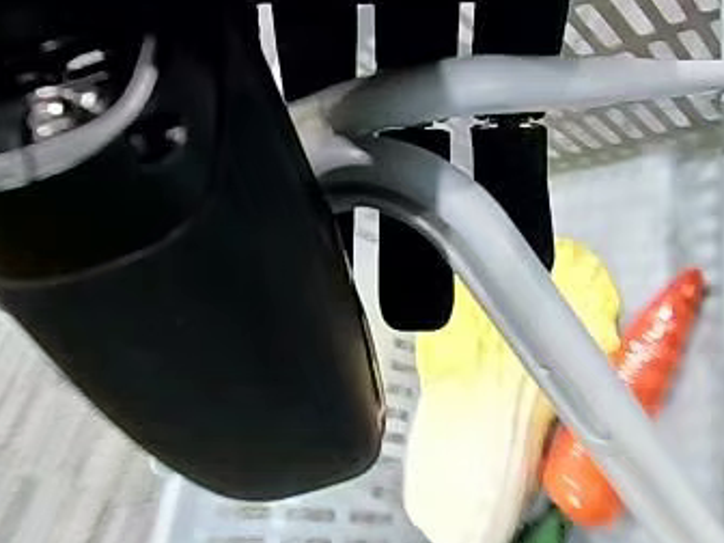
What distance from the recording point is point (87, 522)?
82.6cm

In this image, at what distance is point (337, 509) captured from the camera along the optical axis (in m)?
0.362

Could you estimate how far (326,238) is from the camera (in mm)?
75

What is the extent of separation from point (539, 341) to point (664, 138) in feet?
0.948

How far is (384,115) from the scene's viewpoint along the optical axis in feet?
0.326

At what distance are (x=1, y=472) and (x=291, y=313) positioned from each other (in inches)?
39.33

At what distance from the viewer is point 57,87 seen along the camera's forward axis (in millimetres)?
56

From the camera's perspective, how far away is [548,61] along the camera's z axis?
105mm

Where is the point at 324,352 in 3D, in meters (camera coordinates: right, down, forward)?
(-0.004, 0.009, 0.079)

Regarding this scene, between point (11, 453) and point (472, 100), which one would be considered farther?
point (11, 453)

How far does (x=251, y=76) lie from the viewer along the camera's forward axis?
2.42 inches

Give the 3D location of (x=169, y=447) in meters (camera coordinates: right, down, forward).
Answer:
(-0.024, 0.022, 0.084)

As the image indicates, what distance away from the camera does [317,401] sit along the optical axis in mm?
83

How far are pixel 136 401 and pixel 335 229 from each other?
30 mm

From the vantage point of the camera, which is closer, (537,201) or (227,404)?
(227,404)

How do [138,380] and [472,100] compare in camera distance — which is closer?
[138,380]

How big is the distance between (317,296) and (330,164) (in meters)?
0.031

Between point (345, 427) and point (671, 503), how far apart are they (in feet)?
0.308

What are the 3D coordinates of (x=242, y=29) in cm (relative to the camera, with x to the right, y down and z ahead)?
(-1.2, -2.4, 6.2)

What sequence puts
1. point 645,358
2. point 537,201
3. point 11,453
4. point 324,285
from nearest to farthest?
point 324,285
point 537,201
point 645,358
point 11,453

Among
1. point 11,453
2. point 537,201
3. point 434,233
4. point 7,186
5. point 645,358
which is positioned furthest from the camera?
point 11,453

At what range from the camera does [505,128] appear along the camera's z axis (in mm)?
120

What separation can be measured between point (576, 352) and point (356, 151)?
2.22 inches
